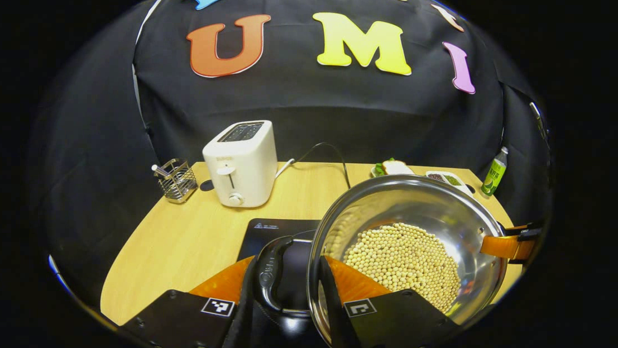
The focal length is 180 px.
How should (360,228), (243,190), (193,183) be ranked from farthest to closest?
(193,183), (243,190), (360,228)

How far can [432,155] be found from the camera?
62.6cm

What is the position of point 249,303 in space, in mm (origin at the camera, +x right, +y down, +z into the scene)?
(-30, 78, 67)

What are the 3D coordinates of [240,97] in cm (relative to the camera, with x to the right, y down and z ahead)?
(-21.0, -27.7, 48.5)

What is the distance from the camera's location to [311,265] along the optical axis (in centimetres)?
11.3

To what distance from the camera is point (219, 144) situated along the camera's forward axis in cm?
29.9

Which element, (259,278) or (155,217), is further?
(155,217)

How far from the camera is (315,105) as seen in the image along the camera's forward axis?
520mm

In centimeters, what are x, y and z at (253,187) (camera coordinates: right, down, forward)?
(-10.8, 2.9, 33.2)

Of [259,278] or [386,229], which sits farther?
[386,229]

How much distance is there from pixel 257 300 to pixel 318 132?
54.6 centimetres

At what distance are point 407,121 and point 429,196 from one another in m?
0.472

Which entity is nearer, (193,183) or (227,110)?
(193,183)

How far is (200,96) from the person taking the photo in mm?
460

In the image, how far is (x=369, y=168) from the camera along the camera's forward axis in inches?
20.66

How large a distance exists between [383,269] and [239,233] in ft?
0.835

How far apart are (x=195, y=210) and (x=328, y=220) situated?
0.336 meters

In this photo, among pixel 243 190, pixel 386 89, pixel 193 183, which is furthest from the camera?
pixel 386 89

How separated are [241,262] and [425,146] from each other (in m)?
0.753

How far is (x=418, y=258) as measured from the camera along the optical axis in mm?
163

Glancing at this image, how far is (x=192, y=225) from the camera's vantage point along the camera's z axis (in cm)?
30.0

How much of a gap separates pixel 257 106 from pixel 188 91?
0.853 feet

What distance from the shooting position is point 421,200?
208 millimetres
